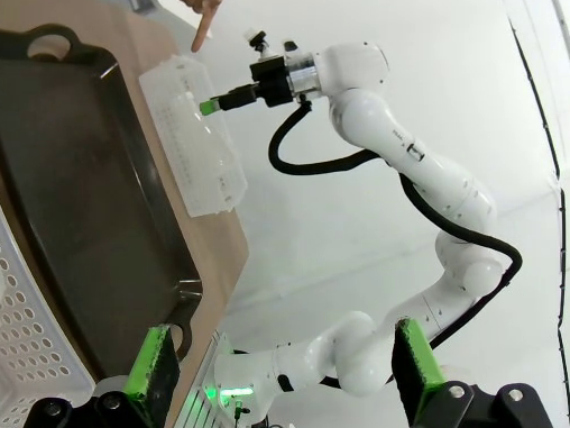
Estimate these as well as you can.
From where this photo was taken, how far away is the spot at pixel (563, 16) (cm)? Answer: 117.8
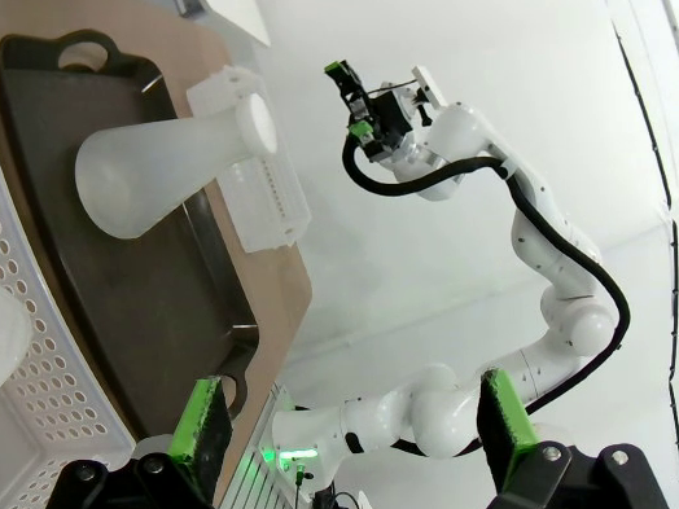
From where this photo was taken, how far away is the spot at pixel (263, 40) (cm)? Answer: 127.3
